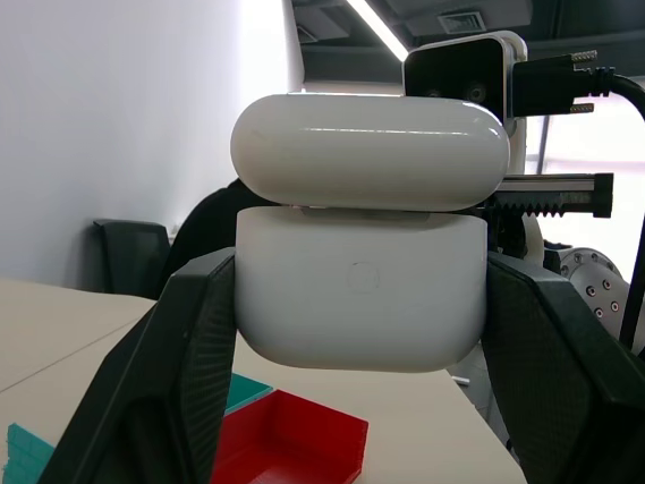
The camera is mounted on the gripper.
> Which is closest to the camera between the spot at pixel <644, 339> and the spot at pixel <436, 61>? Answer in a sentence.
The spot at pixel <436, 61> sits closer.
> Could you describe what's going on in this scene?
Two black gripper fingers are holding a glossy white rounded case above a light-coloured table. A red open container and some teal items sit on the table below. Behind are a white wall, a dark chair, and some mechanical equipment with a black cable.
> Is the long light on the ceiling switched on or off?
The long ceiling light is switched on.
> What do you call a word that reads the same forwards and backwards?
It is called a palindrome.
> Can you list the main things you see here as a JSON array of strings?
["glossy white rounded case", "black gripper fingers", "red open container", "teal items", "light-coloured table", "dark chair", "black cable", "ceiling light", "white wall"]
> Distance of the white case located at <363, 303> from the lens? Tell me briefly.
About 3.3 inches.
